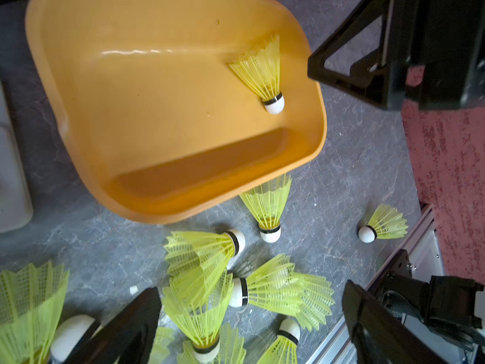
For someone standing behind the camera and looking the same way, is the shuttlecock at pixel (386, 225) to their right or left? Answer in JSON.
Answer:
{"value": "right"}
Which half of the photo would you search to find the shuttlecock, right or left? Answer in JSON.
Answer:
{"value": "right"}
